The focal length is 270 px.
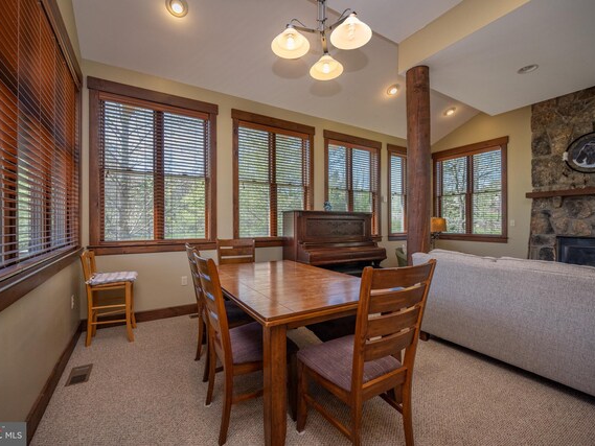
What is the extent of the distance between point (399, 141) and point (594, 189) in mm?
2982

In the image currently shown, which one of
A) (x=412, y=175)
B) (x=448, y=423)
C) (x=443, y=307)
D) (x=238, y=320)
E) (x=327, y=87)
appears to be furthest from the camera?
(x=327, y=87)

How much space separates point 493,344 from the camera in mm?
2136

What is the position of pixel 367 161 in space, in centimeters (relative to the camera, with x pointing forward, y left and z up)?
(532, -136, 121)

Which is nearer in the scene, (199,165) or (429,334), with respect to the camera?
(429,334)

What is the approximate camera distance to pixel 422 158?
10.1ft

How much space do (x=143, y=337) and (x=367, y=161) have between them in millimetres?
4591

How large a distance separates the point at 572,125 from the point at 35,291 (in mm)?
6752

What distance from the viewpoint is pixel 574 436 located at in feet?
4.95

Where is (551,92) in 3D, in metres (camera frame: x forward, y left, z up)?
(4.01, -3.64, 1.88)

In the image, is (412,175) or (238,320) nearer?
(238,320)

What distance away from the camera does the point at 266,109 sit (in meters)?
4.00

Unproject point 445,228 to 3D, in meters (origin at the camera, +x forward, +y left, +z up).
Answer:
(5.35, -2.87, -0.10)

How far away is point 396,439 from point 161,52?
396 cm

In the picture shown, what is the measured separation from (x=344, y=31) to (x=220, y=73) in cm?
197

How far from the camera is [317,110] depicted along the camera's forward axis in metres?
4.36

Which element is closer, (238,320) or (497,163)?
(238,320)

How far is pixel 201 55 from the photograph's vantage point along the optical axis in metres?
3.08

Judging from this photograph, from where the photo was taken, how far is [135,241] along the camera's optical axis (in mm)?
3078

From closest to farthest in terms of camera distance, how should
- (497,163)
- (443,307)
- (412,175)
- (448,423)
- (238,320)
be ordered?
1. (448,423)
2. (238,320)
3. (443,307)
4. (412,175)
5. (497,163)

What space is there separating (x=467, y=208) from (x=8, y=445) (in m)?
6.59

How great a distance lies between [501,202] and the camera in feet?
16.8

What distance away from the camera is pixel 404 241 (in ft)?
19.1
